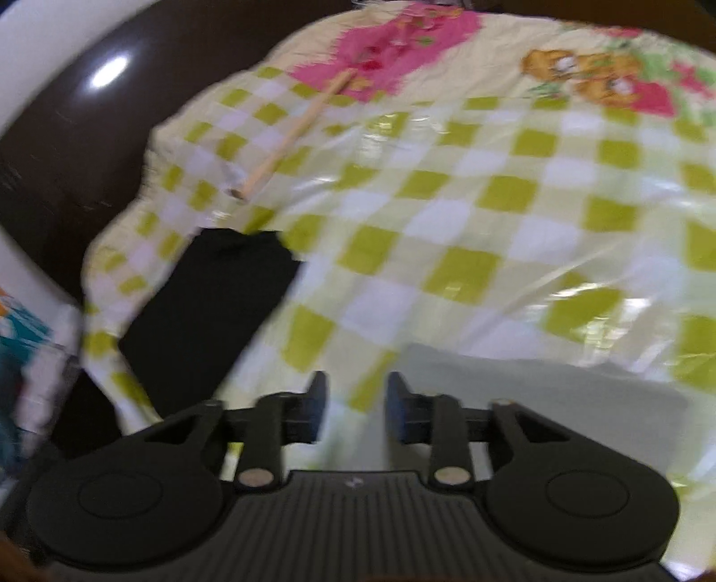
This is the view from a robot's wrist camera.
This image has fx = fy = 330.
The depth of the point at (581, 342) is 8in.
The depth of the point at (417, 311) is 11in.
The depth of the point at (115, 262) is 23in.
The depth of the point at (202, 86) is 27in.
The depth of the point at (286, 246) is 16in.
